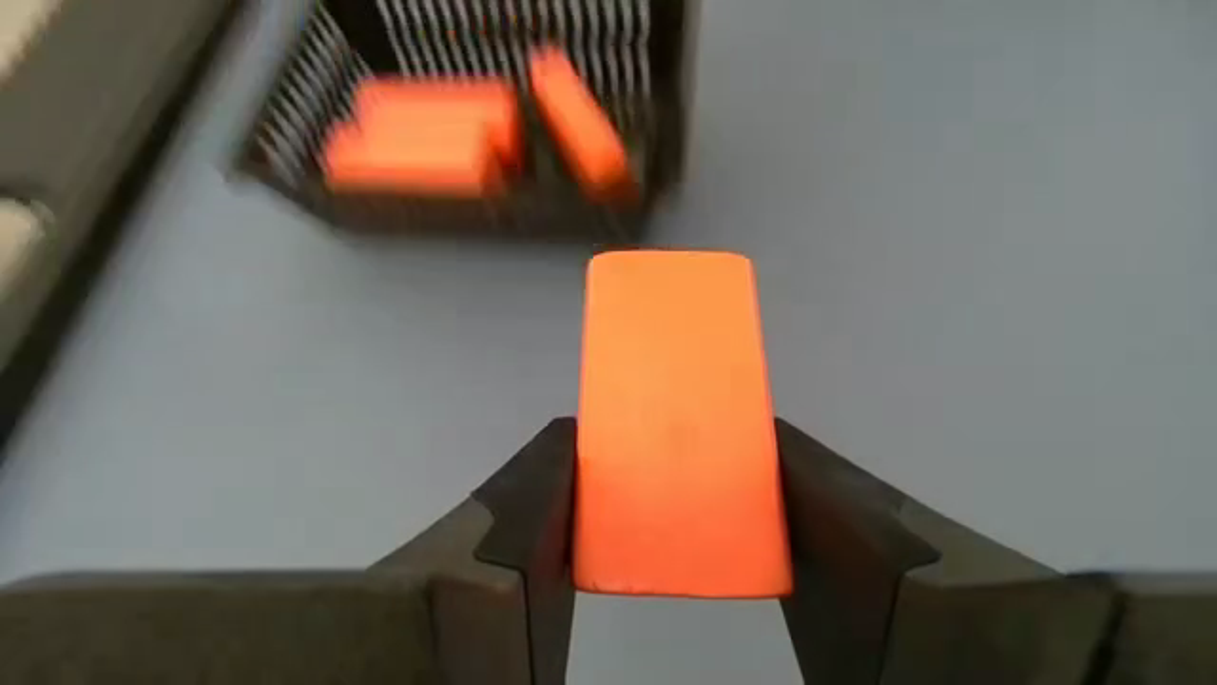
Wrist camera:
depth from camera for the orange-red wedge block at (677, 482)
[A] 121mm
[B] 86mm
B

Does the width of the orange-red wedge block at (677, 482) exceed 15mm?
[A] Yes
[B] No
A

